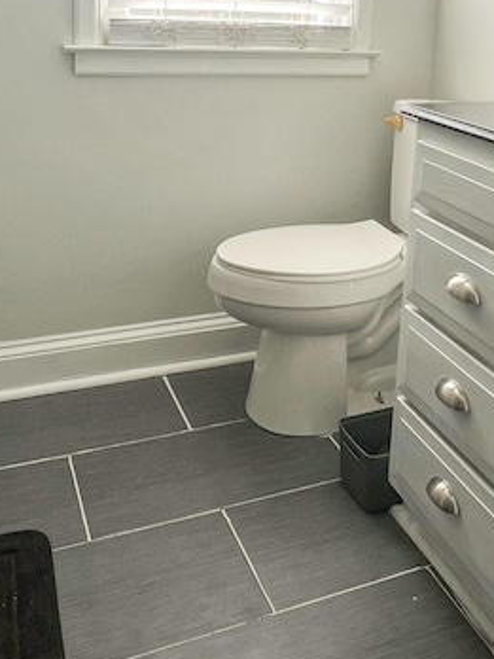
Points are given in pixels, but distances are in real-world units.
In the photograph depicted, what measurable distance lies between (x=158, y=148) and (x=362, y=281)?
71 centimetres

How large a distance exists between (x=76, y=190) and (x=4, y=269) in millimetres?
286

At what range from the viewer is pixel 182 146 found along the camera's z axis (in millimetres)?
2199

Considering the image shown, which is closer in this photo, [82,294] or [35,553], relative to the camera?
[35,553]

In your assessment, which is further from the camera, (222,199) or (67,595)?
(222,199)

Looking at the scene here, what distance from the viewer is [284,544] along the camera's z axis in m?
1.79

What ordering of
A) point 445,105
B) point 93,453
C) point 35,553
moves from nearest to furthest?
1. point 445,105
2. point 35,553
3. point 93,453

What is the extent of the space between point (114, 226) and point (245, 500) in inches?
33.0

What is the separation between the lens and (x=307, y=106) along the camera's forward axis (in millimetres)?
2275

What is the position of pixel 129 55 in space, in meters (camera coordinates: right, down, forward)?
(-0.32, -0.74, 2.03)

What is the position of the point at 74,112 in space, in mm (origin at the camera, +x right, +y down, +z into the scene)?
(-465, -589, 2069)

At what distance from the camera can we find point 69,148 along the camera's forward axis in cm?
211

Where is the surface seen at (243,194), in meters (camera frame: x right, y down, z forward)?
(-0.01, -0.41, 2.32)

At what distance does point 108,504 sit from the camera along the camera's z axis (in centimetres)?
190

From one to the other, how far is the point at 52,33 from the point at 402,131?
1004mm

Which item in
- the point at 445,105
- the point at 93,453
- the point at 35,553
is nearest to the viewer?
the point at 445,105

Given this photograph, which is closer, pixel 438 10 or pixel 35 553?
pixel 35 553

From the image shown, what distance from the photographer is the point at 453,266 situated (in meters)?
1.40

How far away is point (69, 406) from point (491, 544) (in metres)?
1.26

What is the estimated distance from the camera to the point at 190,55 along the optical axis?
2.08 metres

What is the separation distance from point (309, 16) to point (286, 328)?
931 millimetres

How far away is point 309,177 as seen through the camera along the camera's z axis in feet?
7.78

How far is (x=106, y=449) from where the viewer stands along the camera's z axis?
6.87ft
